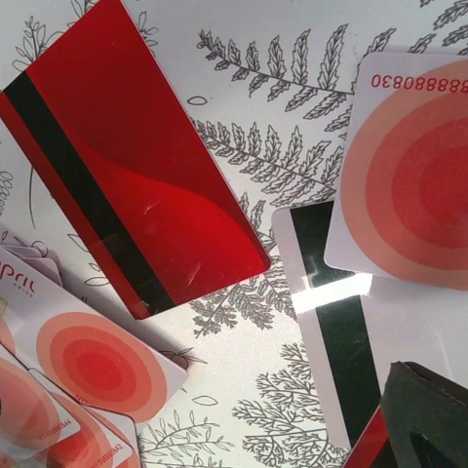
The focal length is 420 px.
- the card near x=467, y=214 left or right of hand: right
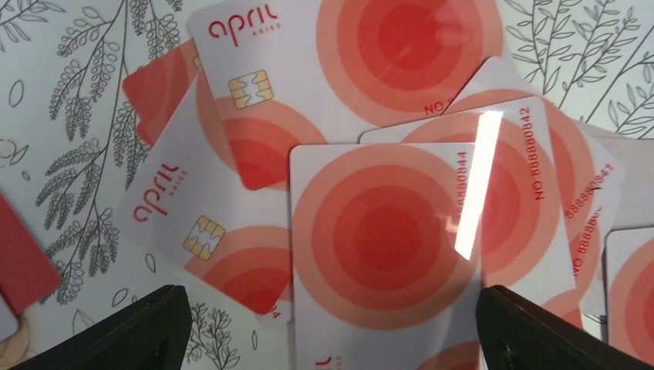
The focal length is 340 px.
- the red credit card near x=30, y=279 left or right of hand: left
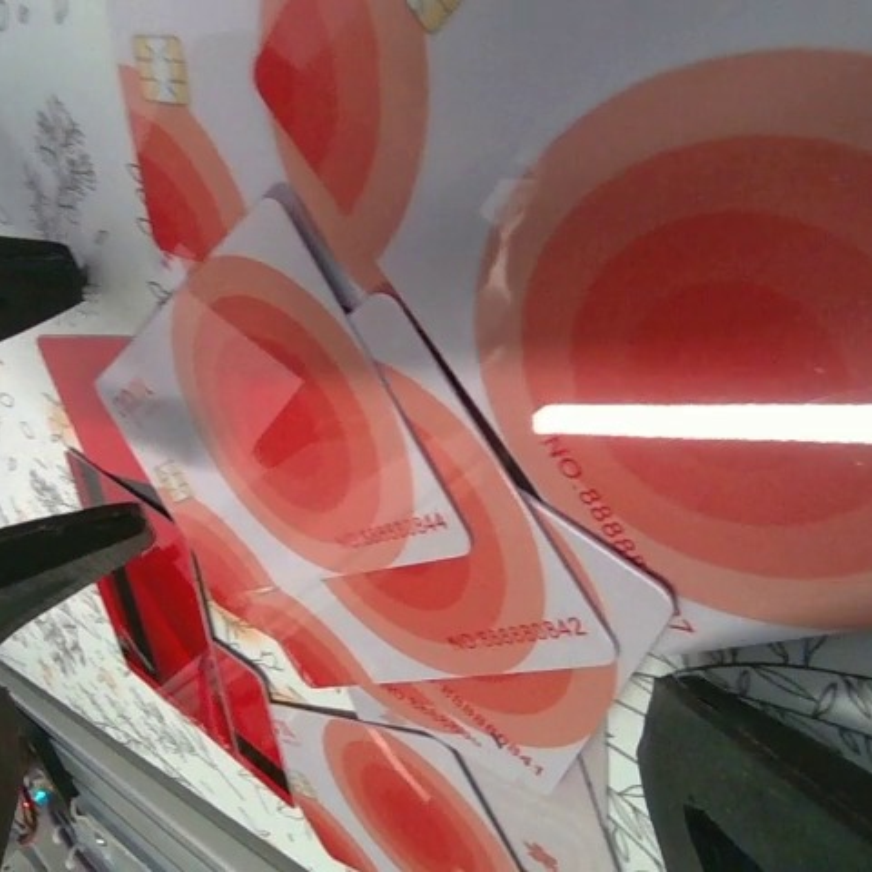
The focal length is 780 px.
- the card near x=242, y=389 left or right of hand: left
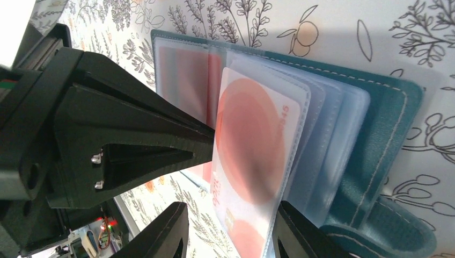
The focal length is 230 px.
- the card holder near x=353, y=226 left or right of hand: right
